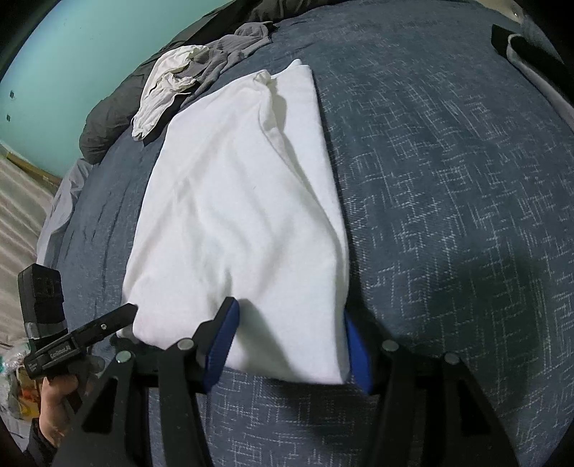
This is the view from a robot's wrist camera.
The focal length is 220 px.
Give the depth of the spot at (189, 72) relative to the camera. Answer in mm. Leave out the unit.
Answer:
407
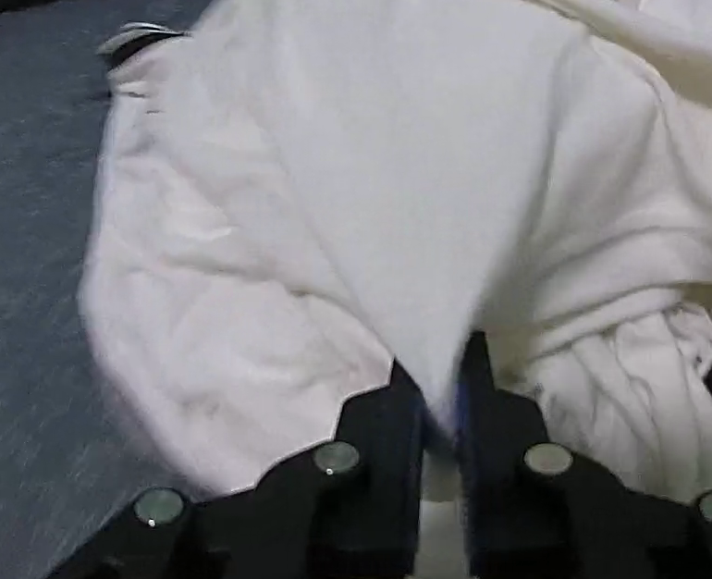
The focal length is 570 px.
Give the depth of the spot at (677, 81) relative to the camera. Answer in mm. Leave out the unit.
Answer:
137
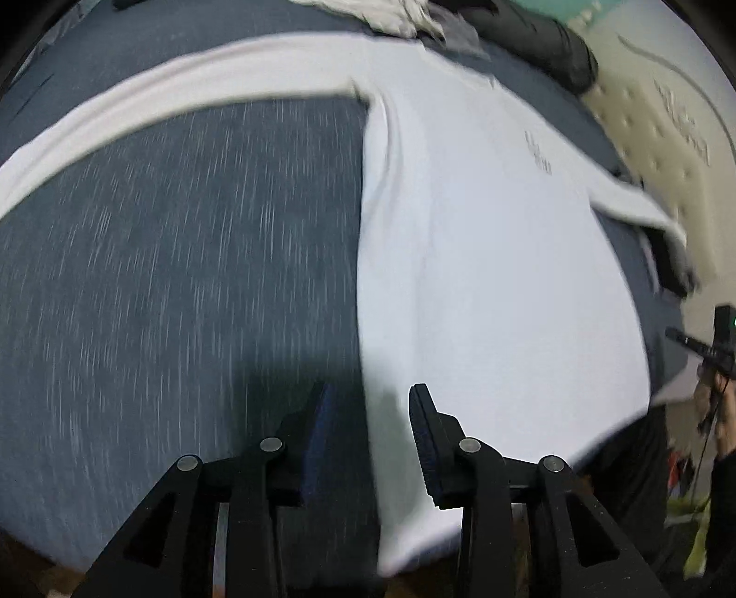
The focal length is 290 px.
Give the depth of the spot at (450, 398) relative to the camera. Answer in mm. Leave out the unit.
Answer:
191
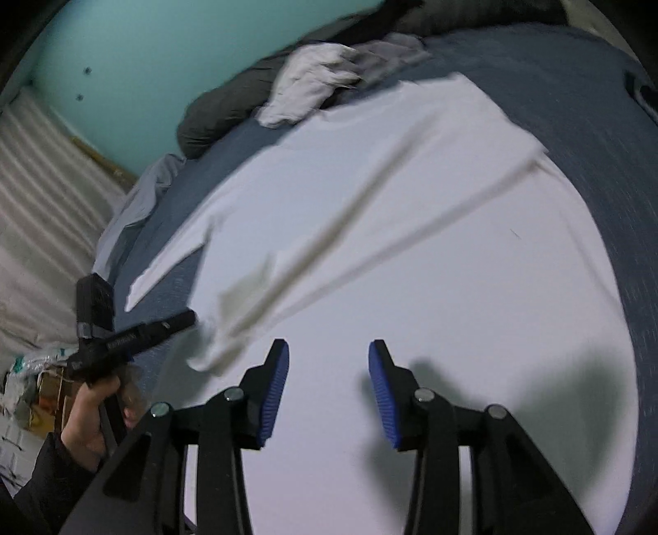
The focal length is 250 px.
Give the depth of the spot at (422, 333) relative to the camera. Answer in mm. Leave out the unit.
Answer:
140
